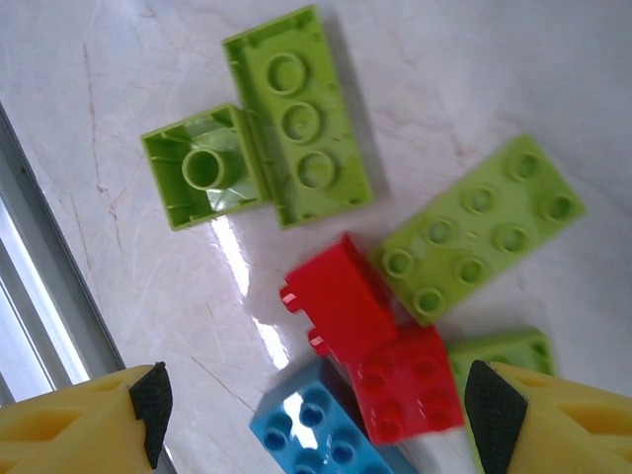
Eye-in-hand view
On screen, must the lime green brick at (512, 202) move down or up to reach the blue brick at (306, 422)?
Down.
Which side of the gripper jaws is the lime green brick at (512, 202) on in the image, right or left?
Right.
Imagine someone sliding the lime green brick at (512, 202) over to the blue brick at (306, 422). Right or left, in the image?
Left.
